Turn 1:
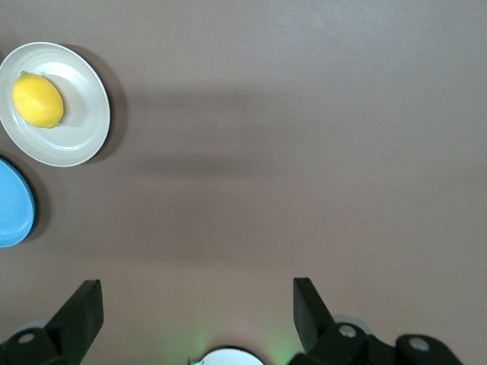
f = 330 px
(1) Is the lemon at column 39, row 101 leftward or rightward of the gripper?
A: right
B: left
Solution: B
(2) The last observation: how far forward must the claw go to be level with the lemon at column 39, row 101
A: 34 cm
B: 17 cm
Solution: A
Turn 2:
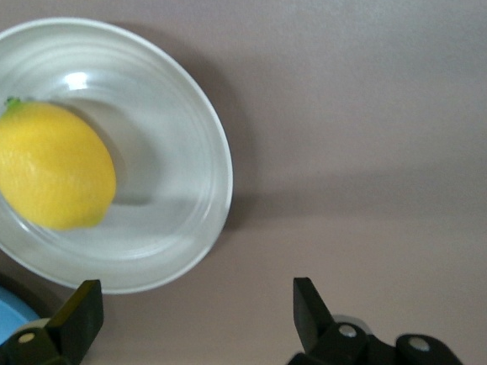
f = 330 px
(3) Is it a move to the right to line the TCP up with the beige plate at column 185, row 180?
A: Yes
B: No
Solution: B
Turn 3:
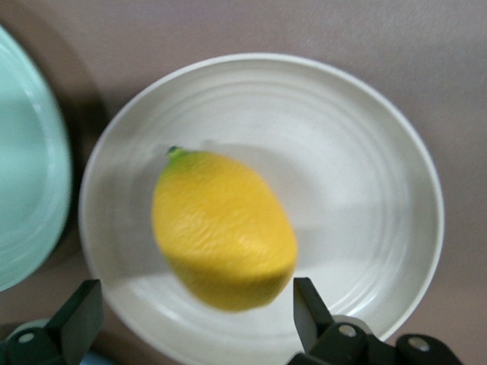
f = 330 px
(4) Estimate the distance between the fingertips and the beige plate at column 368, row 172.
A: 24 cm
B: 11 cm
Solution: B
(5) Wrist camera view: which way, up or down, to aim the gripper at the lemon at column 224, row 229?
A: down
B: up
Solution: B
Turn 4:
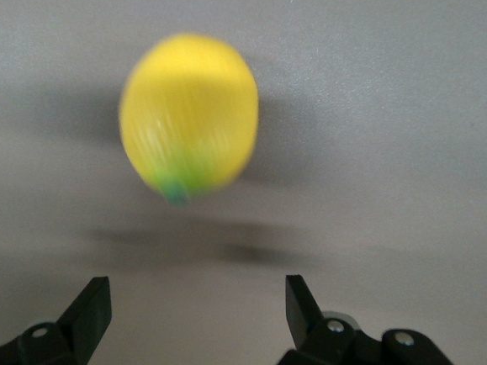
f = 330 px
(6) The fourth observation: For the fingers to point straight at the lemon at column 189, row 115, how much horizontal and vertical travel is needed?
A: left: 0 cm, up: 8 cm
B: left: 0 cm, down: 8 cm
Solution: A
